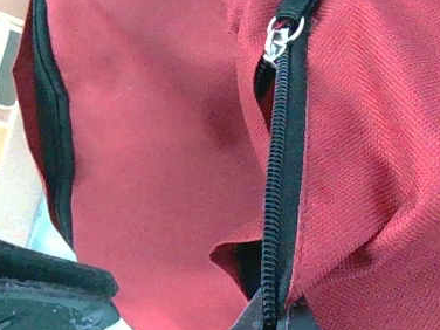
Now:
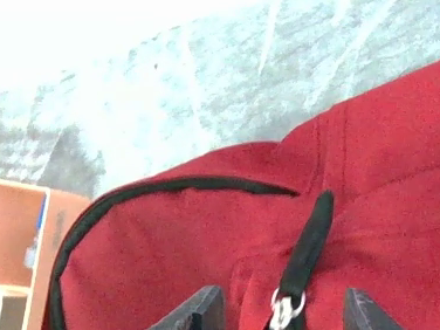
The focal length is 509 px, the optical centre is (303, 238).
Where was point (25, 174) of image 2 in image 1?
out of view
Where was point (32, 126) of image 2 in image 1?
out of view
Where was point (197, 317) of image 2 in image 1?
on the gripper
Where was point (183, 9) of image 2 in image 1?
out of view
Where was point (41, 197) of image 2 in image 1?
out of view
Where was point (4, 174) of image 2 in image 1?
out of view
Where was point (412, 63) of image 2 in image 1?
out of view
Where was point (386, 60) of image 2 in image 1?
out of view
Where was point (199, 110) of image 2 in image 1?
out of view
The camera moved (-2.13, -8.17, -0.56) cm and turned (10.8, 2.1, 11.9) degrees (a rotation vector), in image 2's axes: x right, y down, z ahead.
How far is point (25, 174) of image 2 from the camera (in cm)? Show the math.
Match in image 1: out of view, so can't triangulate
Depth by eye ~ 48.6 cm
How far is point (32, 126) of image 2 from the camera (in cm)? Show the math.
Match in image 1: out of view, so can't triangulate
Depth by eye ~ 48.9 cm
